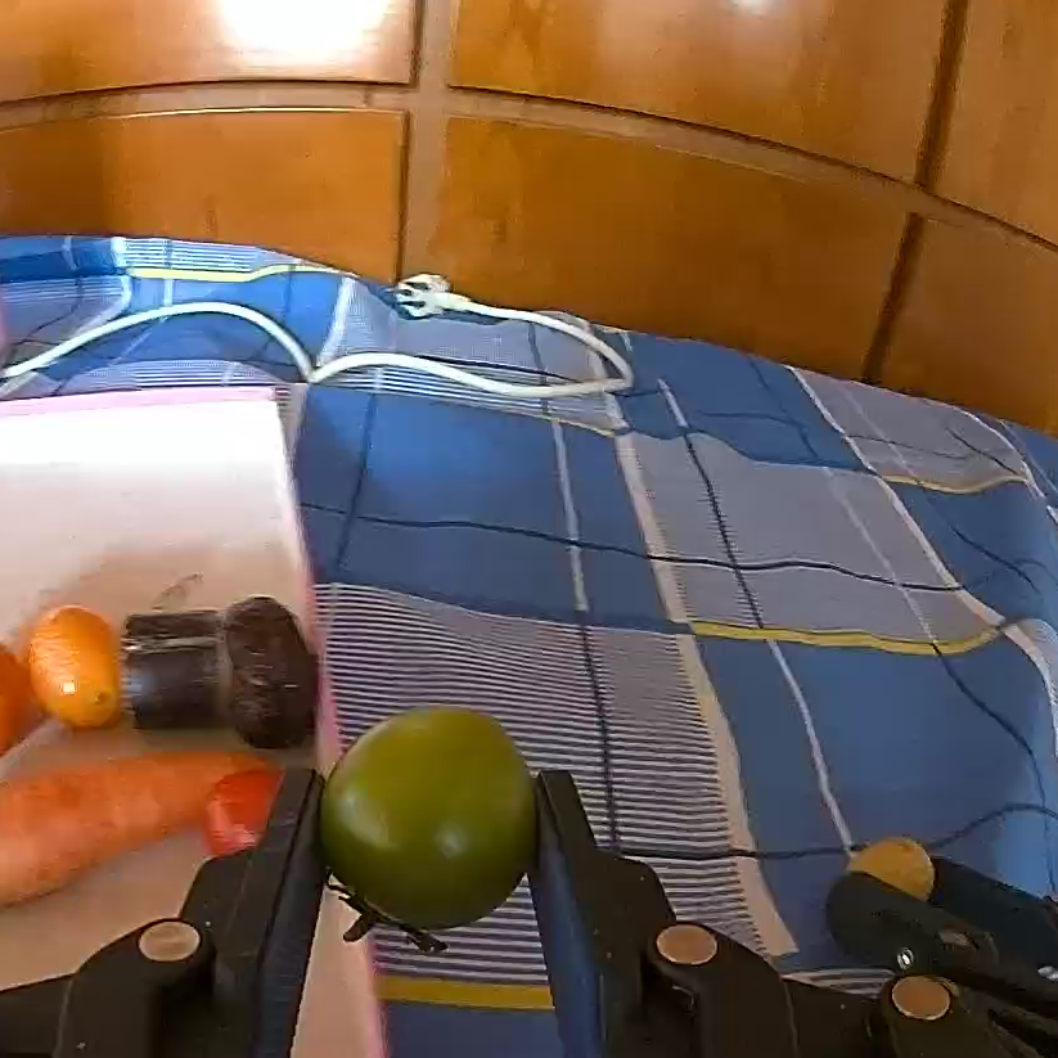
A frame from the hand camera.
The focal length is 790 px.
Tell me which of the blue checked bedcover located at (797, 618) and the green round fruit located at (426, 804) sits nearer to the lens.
the green round fruit
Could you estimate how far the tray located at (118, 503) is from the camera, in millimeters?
around 317 mm
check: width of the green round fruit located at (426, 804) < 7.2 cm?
yes
